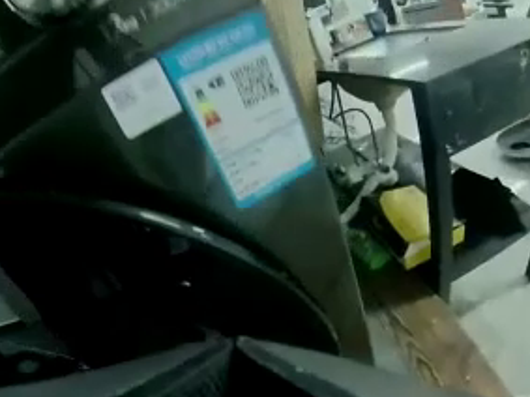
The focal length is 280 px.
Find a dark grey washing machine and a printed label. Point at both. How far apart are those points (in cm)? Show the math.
Dark grey washing machine: pixel (83, 100), depth: about 15.1 cm
Printed label: pixel (225, 73), depth: about 15.8 cm
Difference across the image: about 8.6 cm
Depth difference = 15.8 - 15.1 = 0.7 cm
Total distance = sqrt(difference across the image^2 + depth difference^2) = sqrt(8.6^2 + 0.7^2) = 8.6 cm
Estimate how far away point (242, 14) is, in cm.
14.7
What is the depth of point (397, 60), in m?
0.515
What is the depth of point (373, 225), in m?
0.792
